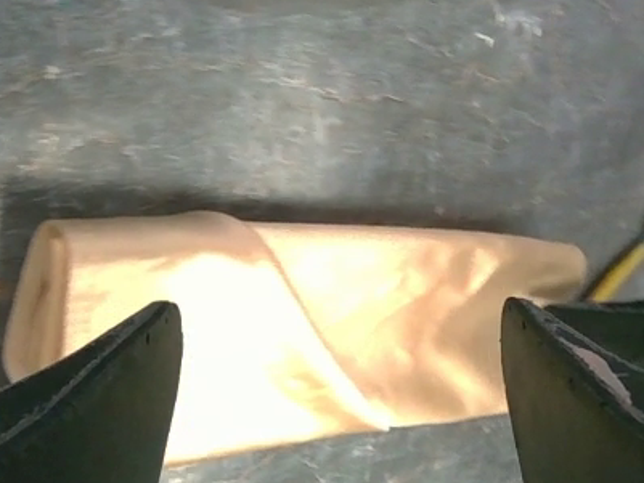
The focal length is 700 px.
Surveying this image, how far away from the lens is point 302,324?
0.795 ft

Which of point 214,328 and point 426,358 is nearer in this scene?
point 214,328

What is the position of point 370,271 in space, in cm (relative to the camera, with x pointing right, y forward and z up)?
(1.9, 27.1, -1.2)

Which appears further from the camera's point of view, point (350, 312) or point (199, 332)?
point (350, 312)

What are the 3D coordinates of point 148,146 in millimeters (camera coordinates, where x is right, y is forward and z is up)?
(-53, 213, 29)

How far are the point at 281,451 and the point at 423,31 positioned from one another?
0.604ft

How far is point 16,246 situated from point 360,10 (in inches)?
5.33

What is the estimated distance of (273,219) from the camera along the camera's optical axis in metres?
0.252

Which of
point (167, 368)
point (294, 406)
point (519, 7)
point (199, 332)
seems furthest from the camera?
point (519, 7)

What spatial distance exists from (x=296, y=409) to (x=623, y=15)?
9.76 inches

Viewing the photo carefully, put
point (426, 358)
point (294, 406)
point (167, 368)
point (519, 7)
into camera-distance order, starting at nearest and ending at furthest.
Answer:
point (167, 368)
point (294, 406)
point (519, 7)
point (426, 358)

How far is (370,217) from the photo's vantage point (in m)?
0.281

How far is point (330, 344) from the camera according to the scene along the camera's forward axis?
0.897 ft

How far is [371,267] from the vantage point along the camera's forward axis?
27.1 centimetres

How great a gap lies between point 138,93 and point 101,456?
12.9cm

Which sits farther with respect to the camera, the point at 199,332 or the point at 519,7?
the point at 519,7

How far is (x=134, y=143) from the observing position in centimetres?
20.9

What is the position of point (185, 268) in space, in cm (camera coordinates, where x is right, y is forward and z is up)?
(-4.1, 20.8, -0.8)

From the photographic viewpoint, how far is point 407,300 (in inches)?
11.46

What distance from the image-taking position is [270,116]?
235 mm

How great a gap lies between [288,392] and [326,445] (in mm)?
79

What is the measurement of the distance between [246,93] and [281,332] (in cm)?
8.1

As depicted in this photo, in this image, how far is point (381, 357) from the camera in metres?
0.294
